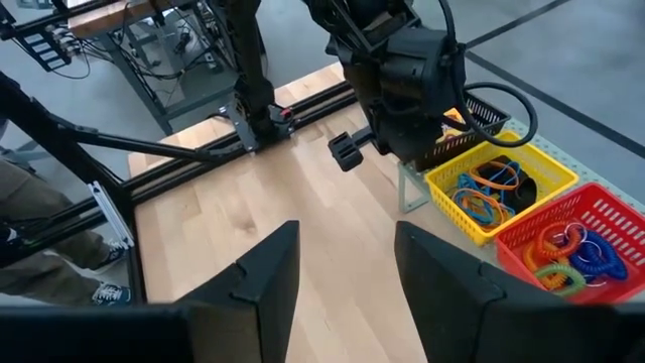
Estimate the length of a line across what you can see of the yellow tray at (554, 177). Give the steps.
Actual size ≈ 15.8 cm
Edge pixels: (446, 214), (541, 151)
Size in pixels = √((541 − 446)² + (214 − 151)²) = 114 px
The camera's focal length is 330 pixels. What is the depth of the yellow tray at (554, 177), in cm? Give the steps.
Depth = focal length × actual size / size in pixels = 330 × 15.8 / 114 = 45.7 cm
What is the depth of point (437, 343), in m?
0.078
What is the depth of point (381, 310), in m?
0.529
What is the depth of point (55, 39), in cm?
159.7
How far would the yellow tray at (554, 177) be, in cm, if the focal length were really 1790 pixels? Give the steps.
Depth = focal length × actual size / size in pixels = 1790 × 15.8 / 114 = 248.1 cm
